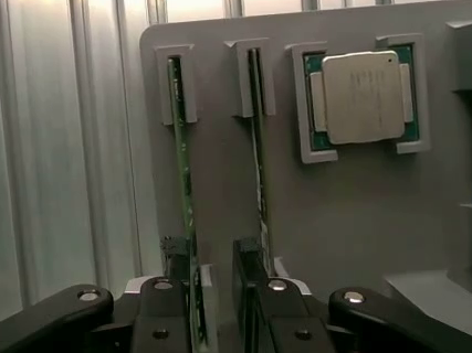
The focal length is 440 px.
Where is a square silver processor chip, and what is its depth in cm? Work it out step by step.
Pixel: (363, 81)
Edges: (360, 53), (367, 141)
Span in pixels = sqrt((367 - 360)**2 + (141 - 53)**2) = 88 px
Actual span ~ 4.2 cm
Distance = focal length * actual span / span in pixels = 440 * 4.2 / 88 = 21.0 cm
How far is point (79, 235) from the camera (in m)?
0.230
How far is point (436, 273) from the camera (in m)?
0.227
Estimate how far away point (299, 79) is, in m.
0.210
